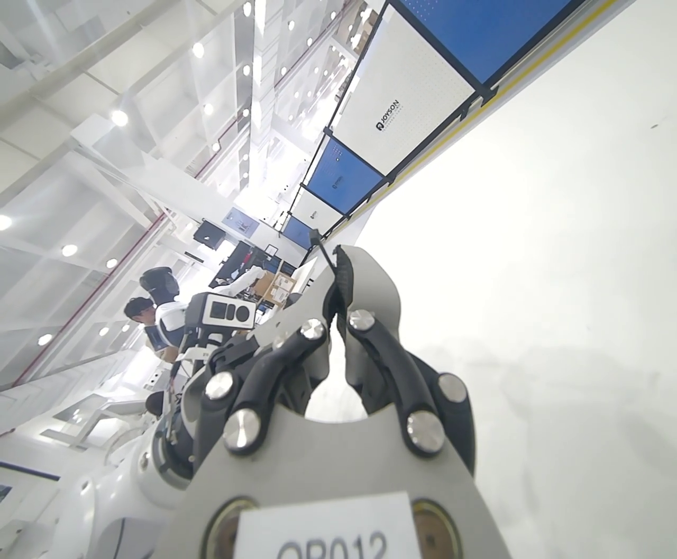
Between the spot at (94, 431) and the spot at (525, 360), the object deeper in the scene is the spot at (94, 431).
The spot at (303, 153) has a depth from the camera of 6.44 metres.
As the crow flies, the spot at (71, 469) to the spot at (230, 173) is 6.94 metres.
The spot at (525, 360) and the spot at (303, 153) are 7.13 metres apart.
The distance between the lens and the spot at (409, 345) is 0.26 metres.
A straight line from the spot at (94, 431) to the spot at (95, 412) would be 0.39 metres long.
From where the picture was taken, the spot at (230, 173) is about 6.42 metres away.
